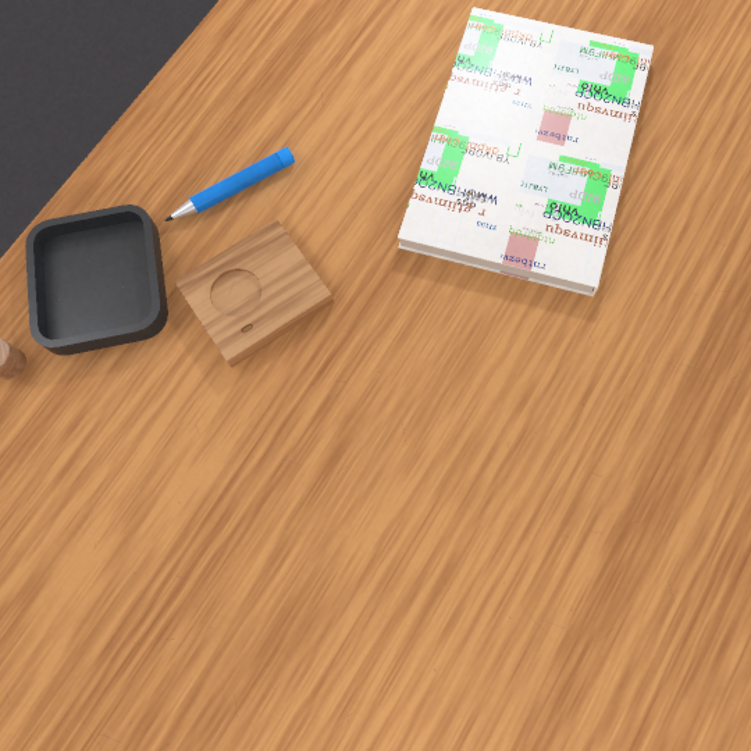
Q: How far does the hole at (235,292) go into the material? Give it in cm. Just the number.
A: 0.4
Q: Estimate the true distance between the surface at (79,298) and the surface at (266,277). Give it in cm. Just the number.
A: 15.3
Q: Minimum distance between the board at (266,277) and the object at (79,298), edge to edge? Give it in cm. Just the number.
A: 1.2
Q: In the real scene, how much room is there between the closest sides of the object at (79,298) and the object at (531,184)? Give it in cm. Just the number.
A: 19.1
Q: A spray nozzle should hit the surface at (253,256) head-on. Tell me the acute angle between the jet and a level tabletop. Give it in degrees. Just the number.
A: 90
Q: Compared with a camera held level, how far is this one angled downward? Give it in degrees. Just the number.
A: 72
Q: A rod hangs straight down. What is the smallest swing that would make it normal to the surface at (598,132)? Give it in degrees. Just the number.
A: 0
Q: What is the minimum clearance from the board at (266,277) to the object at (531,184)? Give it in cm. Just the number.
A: 6.9
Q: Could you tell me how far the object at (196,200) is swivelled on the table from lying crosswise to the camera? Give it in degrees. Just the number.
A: 31
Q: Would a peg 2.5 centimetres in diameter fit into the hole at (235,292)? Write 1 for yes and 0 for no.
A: 1
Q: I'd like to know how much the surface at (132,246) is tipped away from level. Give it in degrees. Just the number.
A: 0
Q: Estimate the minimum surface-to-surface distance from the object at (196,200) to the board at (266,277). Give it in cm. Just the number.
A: 4.5
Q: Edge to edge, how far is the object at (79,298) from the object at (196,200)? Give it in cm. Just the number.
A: 0.9
